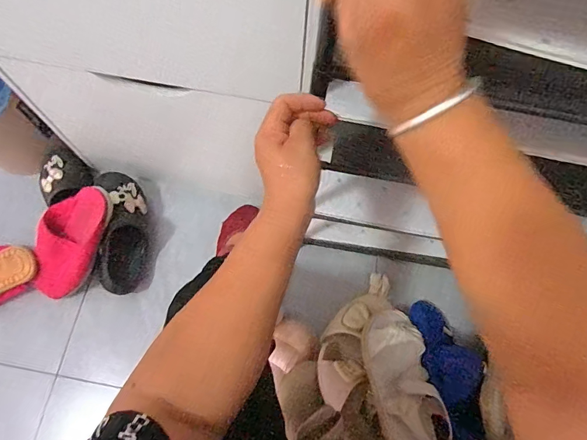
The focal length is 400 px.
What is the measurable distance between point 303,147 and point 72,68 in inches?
23.46

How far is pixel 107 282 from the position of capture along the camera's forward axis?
82.6 centimetres

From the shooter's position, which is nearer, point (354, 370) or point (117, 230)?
point (354, 370)

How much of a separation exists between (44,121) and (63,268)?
0.293 meters

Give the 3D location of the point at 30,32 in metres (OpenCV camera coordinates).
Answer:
(-0.420, -0.299, 0.632)

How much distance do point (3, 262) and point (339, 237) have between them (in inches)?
26.63

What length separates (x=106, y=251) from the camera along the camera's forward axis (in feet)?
2.632

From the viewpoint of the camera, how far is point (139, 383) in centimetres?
30.8

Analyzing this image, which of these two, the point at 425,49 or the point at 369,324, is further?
the point at 369,324

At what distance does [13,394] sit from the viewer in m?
0.780

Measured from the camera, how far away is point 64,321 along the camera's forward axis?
81.6cm

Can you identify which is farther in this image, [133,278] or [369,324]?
[133,278]

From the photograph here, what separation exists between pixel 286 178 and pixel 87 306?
67.5 centimetres

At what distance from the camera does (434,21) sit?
0.685 feet

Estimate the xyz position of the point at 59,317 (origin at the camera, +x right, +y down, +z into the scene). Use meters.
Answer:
(-0.483, 0.201, 0.814)

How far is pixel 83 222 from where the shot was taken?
0.777 metres

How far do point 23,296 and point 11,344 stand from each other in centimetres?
10.0

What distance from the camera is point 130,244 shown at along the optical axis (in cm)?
83.0

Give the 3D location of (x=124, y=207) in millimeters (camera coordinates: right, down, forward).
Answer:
(-346, -26, 809)

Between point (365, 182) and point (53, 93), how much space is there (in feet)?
1.964

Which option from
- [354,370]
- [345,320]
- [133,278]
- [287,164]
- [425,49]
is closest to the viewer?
[425,49]

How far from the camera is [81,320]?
0.821 metres

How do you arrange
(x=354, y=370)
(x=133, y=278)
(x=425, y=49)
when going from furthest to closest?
(x=133, y=278) > (x=354, y=370) > (x=425, y=49)
